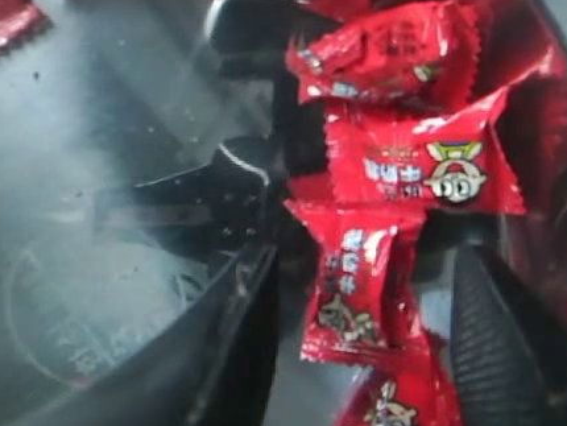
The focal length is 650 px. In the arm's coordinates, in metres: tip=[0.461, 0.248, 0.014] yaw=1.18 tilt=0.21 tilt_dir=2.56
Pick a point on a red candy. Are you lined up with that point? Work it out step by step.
Red candy: pixel (435, 161)
Spot straight below the gripper: (368, 273)
Offset right in the image ~ 0.013 m
Offset up in the image ~ 0.021 m
Image right, in the arm's axes = (cos(yaw), sin(yaw)) = (cos(1.18), sin(1.18)) = (0.381, 0.925)
Image up, in the arm's axes = (-sin(yaw), cos(yaw)) = (-0.925, 0.381)
Move = offset right * image right + offset up * image up = 0.013 * (0.381, 0.925) + 0.021 * (-0.925, 0.381) = (-0.014, 0.020) m
Target = tip + move = (0.461, 0.248) + (-0.014, 0.020) = (0.447, 0.268) m
Length of the move = sqrt((-0.014)**2 + 0.020**2) = 0.024 m
Lined up (within 0.02 m)? 0.024 >= 0.02, so no
